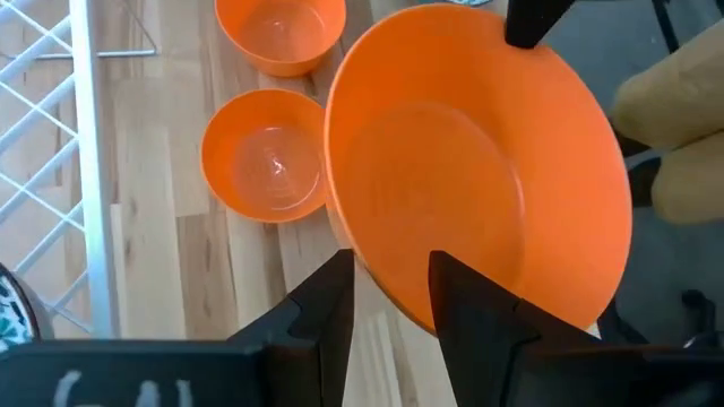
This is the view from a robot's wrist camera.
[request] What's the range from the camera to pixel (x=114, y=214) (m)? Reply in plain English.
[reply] 0.320 m from the camera.
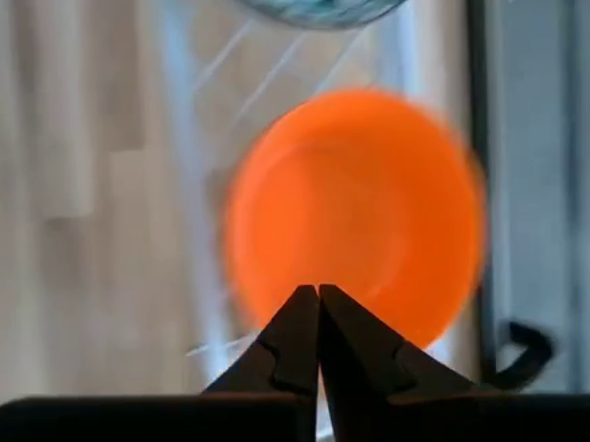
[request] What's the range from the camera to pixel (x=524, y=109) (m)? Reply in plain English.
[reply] 1.546 m from the camera.
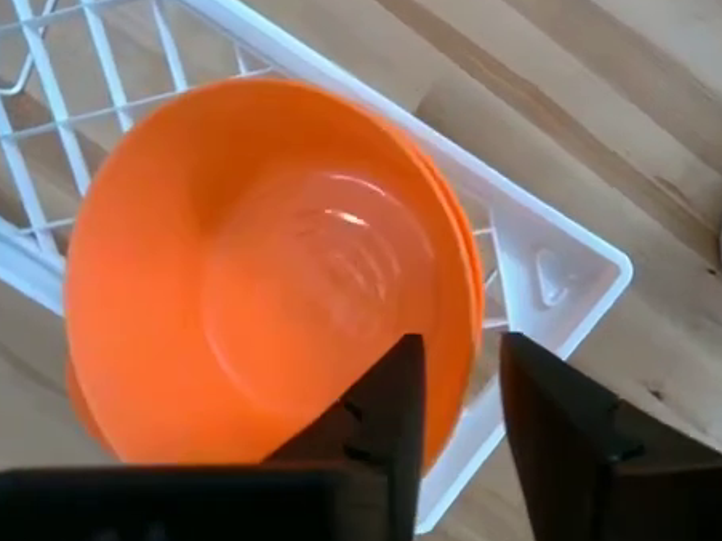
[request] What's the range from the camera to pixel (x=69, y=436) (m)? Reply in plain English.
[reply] 0.432 m from the camera.
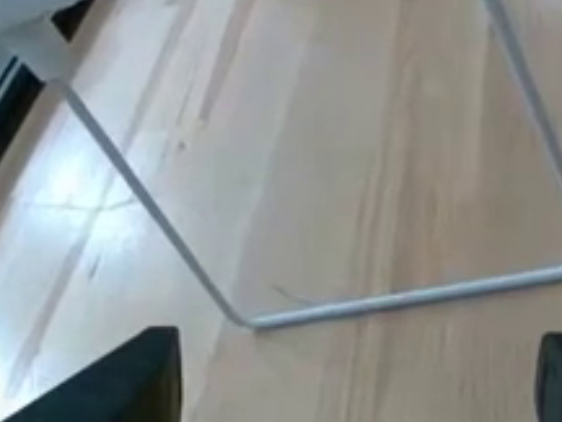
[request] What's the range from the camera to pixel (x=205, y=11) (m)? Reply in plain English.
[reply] 0.491 m from the camera.
